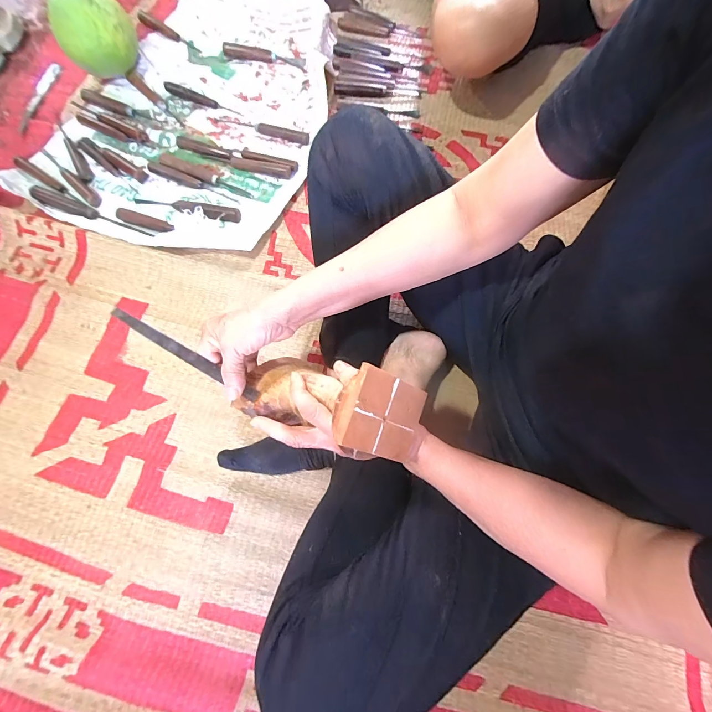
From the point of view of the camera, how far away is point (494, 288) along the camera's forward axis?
1.353 feet

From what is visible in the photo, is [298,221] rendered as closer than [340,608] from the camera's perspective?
No

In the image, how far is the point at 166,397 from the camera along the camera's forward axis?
510 mm

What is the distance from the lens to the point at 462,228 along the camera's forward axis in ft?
1.060

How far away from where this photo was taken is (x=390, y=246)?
0.343m

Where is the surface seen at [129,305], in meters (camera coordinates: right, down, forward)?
(-0.367, -0.082, 0.548)

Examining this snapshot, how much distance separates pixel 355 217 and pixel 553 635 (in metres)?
0.576

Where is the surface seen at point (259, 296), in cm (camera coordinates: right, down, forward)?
(-15.7, -9.7, 55.3)

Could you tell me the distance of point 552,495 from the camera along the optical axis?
30.5 cm

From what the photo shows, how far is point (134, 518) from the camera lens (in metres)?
0.461

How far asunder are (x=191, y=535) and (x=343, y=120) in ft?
1.809

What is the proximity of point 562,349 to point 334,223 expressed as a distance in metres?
0.279

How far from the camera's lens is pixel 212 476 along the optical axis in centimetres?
47.8

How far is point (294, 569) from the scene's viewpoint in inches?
11.81

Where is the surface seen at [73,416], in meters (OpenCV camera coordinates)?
(-0.413, 0.089, 0.496)

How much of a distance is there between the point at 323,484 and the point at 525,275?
1.256 ft

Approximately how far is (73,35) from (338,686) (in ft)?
3.169

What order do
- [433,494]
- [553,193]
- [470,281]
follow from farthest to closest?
[470,281], [433,494], [553,193]

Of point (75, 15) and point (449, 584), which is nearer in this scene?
point (449, 584)

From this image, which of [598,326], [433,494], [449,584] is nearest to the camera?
[598,326]

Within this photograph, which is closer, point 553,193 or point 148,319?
point 553,193

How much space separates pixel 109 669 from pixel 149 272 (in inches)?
21.12

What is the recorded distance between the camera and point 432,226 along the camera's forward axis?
0.334 metres
